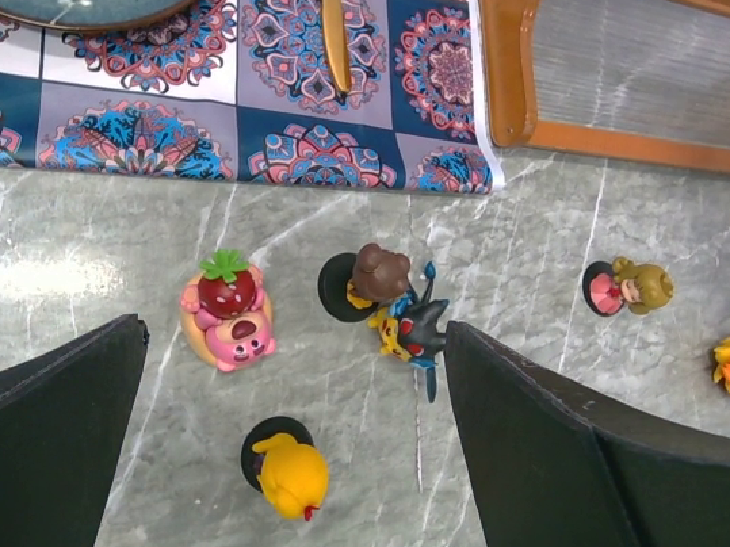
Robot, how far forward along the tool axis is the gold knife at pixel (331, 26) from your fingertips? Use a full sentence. The remaining forward travel before the fingers are even with the gold knife at pixel (331, 26) is 29cm.
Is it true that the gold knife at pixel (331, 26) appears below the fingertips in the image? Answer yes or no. No.
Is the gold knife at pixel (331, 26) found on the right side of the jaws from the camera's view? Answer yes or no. yes
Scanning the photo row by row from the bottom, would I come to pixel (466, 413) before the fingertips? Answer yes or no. Yes.
